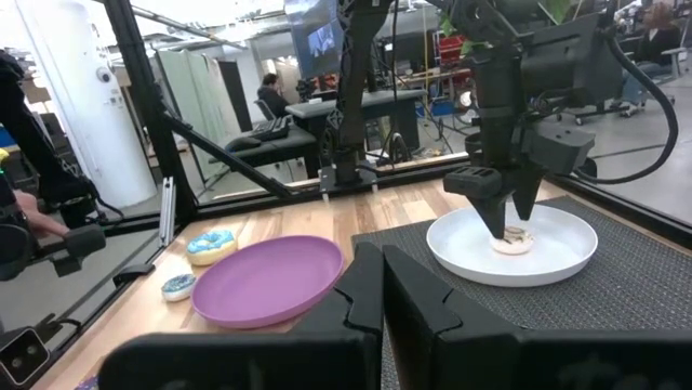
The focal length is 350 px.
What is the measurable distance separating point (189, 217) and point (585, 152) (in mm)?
726

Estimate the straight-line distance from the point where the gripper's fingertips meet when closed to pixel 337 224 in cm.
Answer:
51.3

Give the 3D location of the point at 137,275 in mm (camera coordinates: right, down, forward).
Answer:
(-339, 124, 559)

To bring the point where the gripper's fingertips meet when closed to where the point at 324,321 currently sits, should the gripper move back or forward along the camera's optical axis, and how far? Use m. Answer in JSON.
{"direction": "back", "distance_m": 0.048}

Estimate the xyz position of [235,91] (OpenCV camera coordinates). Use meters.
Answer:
(-0.899, -0.838, 2.759)

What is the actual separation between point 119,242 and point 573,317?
82.1 cm

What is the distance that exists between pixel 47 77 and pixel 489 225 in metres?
3.481

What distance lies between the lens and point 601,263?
1.269 ft

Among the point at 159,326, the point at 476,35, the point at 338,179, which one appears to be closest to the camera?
the point at 476,35

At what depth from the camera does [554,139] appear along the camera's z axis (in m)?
0.355

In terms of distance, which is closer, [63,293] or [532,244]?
[532,244]

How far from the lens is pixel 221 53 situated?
3.666 m

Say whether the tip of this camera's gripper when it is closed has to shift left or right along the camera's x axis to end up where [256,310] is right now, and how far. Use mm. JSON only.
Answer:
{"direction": "left", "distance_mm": 119}

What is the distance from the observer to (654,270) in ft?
1.189

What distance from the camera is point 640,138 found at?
2949 mm

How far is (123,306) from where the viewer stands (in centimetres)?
48.0

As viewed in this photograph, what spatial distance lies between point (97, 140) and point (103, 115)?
213 millimetres

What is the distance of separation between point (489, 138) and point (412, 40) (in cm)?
348.2

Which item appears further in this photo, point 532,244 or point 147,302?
point 147,302

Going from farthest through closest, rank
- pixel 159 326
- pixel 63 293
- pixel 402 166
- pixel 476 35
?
pixel 402 166
pixel 63 293
pixel 159 326
pixel 476 35

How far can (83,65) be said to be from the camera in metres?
2.780

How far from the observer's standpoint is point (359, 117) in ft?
2.284

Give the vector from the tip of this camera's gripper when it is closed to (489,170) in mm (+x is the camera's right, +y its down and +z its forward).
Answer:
(138, -47, 262)

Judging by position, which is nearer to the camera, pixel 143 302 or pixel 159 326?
pixel 159 326

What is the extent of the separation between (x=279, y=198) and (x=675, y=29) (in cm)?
455.2

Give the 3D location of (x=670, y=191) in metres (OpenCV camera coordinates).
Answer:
(1.906, -0.041, 2.061)

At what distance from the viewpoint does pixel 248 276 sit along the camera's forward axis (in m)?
0.490
